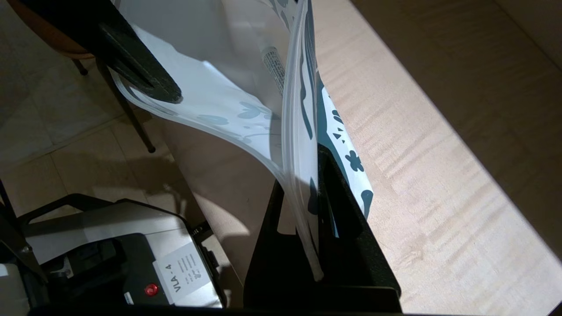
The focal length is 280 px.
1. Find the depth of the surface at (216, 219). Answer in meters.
around 0.209 m
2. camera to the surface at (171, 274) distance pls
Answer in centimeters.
around 62.5 cm
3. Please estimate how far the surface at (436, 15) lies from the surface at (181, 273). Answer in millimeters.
around 650 mm
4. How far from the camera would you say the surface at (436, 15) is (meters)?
around 0.281 m
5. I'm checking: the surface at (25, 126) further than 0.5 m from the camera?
yes
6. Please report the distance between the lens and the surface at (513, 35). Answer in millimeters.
around 283 mm
